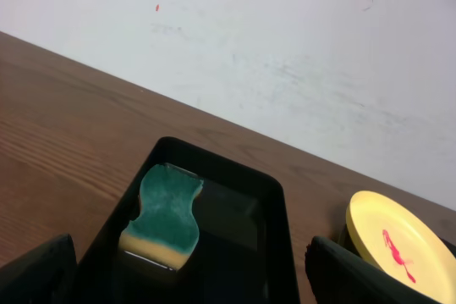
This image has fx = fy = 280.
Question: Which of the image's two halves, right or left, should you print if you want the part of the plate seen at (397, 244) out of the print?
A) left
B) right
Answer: A

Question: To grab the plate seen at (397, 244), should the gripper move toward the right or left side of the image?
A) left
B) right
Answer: B

